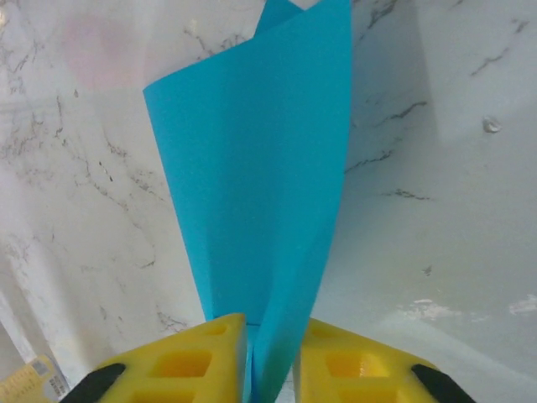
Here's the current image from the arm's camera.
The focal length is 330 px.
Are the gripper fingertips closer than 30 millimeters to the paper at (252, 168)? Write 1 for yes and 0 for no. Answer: 0
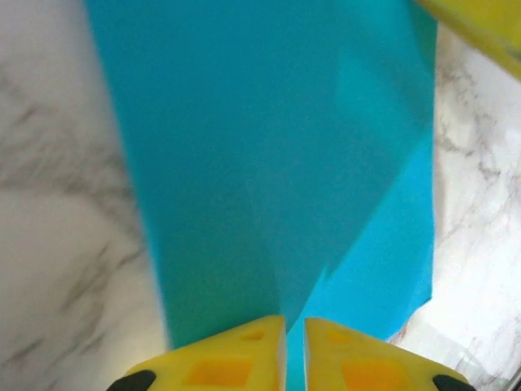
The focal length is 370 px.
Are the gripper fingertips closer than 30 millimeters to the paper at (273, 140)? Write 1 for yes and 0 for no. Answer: 0
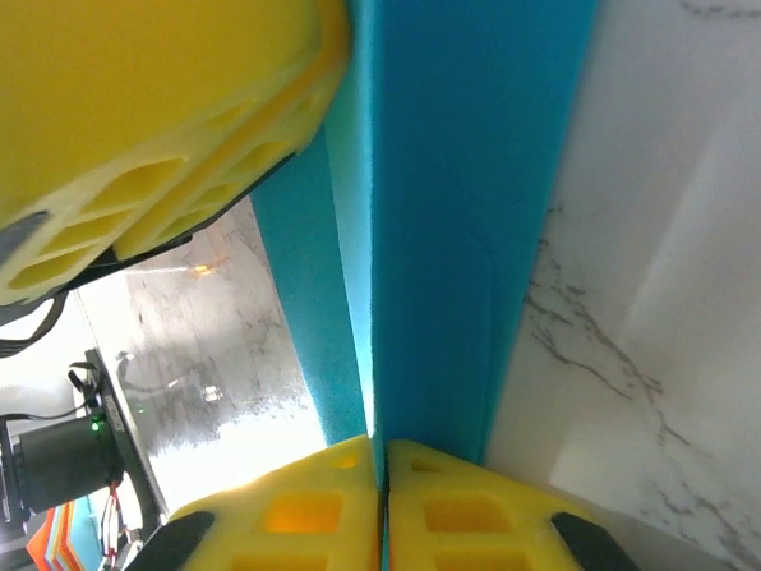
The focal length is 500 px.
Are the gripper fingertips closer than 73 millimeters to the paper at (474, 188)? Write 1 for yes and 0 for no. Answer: 1
